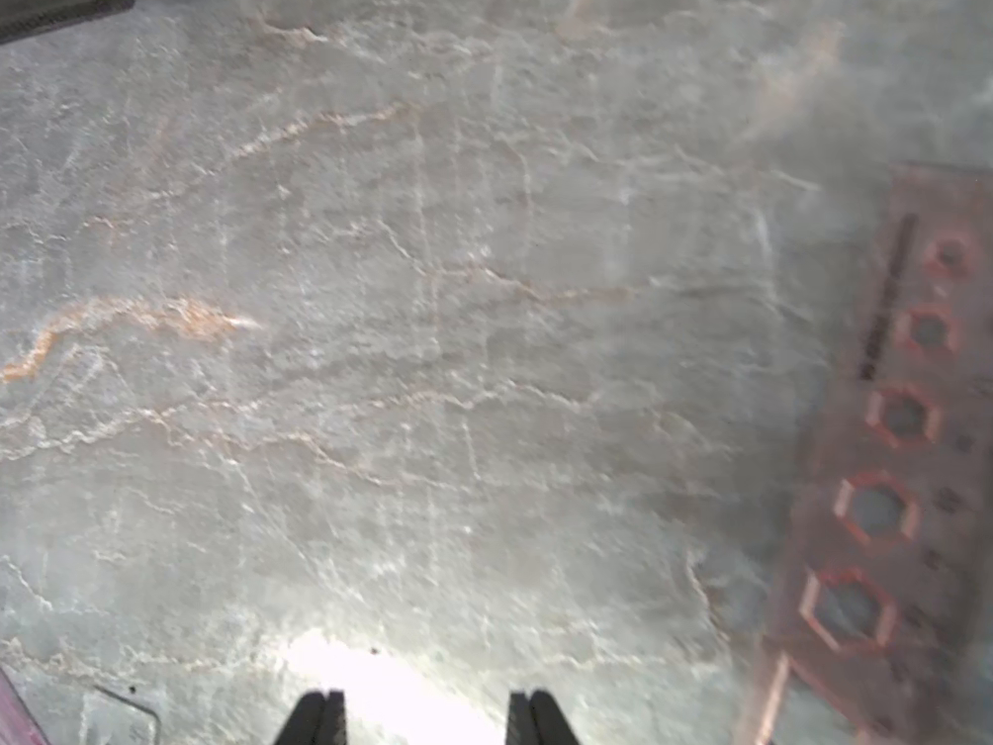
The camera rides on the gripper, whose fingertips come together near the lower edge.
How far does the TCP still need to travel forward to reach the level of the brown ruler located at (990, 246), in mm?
approximately 56 millimetres
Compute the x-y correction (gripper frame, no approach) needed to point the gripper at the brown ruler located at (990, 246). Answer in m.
right by 0.104 metres and up by 0.050 metres
